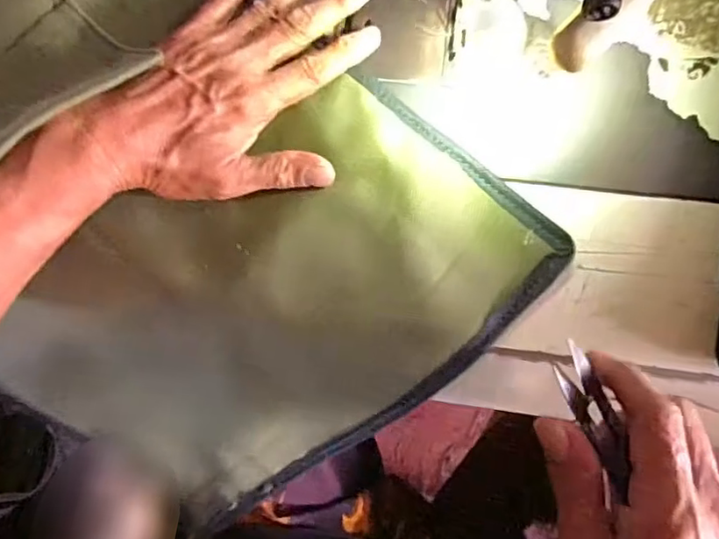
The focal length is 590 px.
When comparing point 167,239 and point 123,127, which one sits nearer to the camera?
point 123,127

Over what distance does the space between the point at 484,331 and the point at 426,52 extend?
16.3 centimetres

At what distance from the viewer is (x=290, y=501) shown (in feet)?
1.518

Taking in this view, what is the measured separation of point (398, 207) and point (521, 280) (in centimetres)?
7.5

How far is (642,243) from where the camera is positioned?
338mm

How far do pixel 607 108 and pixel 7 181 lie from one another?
32.1cm

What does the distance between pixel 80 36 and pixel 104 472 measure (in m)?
0.570

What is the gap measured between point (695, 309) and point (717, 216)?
0.051 metres

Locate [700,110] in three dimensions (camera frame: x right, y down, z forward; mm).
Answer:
(183, -86, 349)

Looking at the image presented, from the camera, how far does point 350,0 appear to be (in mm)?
335

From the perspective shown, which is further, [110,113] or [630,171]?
[630,171]

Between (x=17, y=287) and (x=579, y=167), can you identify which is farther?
(x=579, y=167)

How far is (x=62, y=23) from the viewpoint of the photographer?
335mm

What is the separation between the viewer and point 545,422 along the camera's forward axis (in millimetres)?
268

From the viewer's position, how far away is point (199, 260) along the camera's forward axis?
0.327 m

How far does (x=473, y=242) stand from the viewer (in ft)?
1.074

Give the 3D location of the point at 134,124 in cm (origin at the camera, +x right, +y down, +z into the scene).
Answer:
(-11.5, -7.4, 29.2)

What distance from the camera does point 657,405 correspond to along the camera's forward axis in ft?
0.860

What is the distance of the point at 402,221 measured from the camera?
326 mm

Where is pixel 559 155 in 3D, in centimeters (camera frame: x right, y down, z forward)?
(10.9, -6.3, 34.6)

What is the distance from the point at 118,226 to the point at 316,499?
0.274 meters
